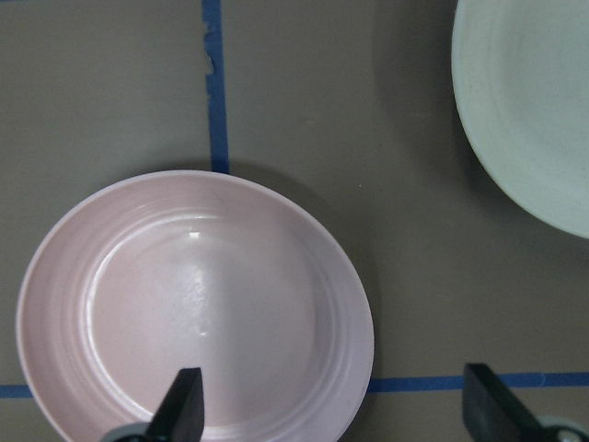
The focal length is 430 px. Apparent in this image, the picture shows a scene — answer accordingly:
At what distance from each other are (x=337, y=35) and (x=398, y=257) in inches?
4.94

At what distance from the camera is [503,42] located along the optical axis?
218 millimetres

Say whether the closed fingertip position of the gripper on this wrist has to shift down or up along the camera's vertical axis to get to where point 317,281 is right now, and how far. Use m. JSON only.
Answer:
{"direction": "up", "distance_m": 0.024}

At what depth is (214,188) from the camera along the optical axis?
0.740 feet

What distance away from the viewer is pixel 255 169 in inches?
9.45

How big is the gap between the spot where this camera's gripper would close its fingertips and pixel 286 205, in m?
0.093

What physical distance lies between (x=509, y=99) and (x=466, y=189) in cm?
5.1

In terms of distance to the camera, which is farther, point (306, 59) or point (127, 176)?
point (127, 176)

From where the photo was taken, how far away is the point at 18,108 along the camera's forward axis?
0.759 feet

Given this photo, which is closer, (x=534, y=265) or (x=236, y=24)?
(x=236, y=24)

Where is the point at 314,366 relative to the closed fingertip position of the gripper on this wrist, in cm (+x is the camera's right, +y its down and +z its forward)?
(-0.2, 3.0, 9.7)

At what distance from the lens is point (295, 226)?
23.0cm

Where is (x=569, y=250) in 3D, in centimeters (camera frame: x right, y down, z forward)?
(16.1, 1.6, 25.1)

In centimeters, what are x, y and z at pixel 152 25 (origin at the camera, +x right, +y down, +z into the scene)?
(-7.5, -10.3, 22.1)

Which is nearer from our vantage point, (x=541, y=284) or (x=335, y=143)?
(x=335, y=143)

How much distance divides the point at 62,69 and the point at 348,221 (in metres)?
0.175

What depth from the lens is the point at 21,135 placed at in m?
0.235

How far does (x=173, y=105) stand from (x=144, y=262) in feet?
0.300

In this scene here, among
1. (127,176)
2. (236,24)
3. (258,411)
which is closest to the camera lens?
(236,24)

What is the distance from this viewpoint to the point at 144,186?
22.6 centimetres

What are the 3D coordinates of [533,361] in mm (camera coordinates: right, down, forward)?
(146, 86, 263)

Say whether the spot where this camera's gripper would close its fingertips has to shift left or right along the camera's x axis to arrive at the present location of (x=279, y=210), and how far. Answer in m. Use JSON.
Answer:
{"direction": "left", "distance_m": 0.022}

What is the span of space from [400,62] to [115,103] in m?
0.154

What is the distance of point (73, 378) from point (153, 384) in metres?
0.048

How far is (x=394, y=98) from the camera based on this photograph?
0.229 m

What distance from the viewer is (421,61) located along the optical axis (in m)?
0.225

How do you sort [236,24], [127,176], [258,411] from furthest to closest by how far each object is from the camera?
[258,411] > [127,176] > [236,24]
